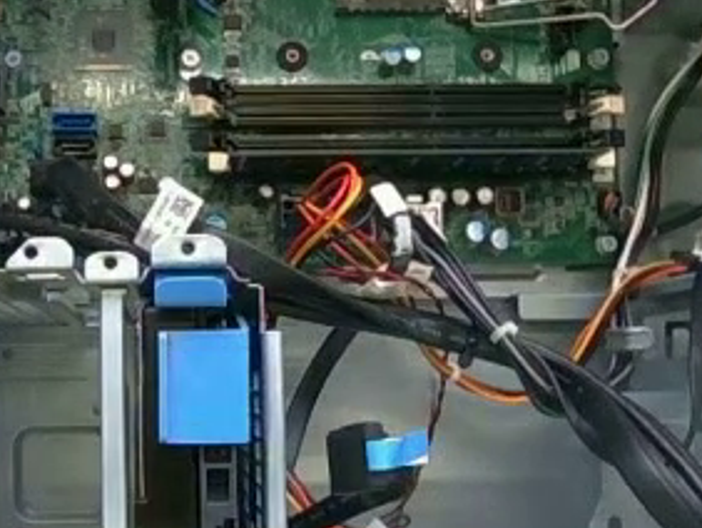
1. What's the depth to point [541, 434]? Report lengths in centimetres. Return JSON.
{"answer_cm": 40.0}
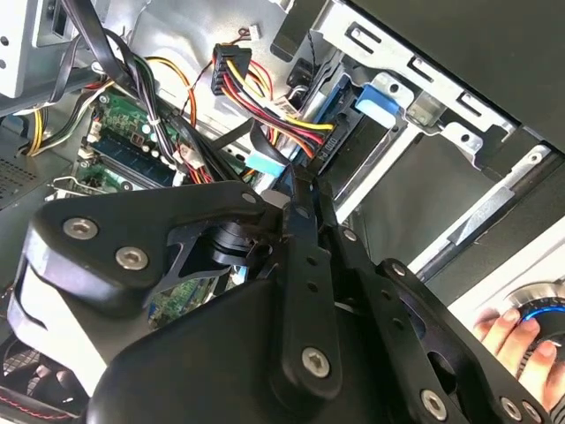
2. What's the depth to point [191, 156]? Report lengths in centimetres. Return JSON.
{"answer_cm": 26.1}
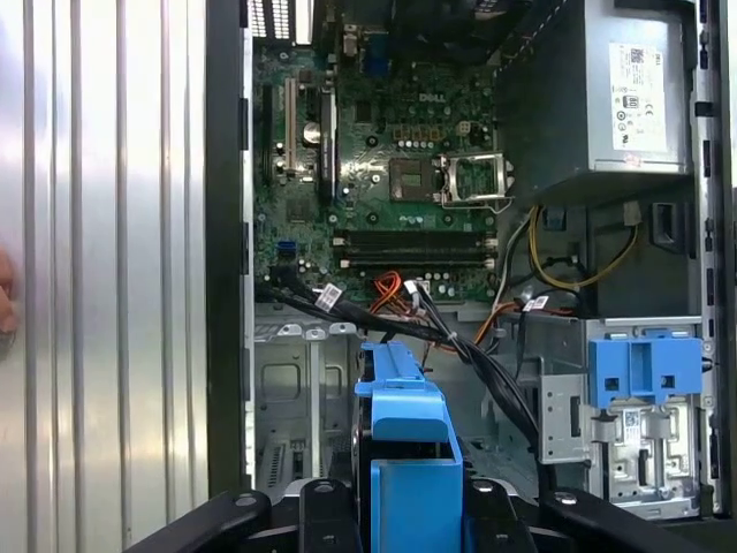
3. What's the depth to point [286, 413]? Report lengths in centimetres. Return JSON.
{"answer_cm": 43.9}
